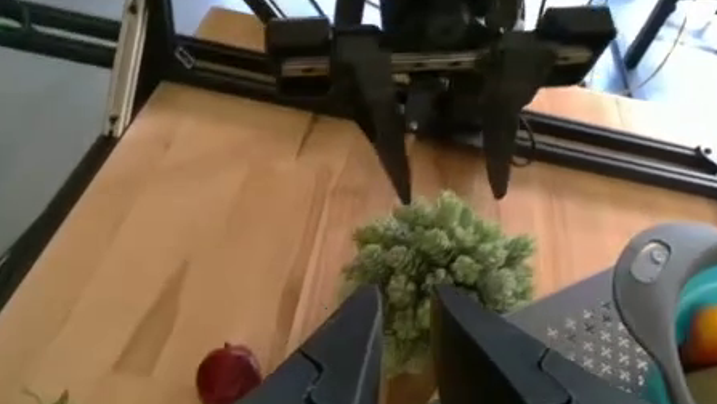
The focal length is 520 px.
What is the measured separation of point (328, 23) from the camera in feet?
0.881

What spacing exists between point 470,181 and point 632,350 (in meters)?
0.301

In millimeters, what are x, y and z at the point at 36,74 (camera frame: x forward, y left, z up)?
(1859, 1149, 454)

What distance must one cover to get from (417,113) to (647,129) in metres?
0.331

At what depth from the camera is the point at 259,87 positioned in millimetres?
619

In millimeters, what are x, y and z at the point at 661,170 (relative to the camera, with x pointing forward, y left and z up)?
(626, -369, 38)

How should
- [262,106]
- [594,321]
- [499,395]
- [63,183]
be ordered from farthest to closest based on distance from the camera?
[262,106] → [63,183] → [594,321] → [499,395]

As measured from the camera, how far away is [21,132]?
166.6 cm

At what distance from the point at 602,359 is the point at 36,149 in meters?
1.771

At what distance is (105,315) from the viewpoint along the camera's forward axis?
16.41 inches

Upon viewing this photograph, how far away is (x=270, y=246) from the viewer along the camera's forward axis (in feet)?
1.595

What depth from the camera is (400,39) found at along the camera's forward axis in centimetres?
27.2

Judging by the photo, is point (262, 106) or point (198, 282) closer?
point (198, 282)

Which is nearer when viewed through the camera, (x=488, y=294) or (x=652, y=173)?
(x=488, y=294)

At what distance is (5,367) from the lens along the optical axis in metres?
0.378

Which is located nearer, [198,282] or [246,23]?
[198,282]

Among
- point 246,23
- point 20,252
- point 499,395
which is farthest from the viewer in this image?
point 246,23

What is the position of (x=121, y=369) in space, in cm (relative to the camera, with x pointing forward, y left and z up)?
(39.0, 18.0, -12.7)

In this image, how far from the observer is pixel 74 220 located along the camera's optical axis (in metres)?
0.474

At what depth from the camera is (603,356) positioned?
301mm

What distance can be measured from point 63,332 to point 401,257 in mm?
276

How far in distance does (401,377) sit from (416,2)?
0.287m

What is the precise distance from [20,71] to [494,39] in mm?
2079
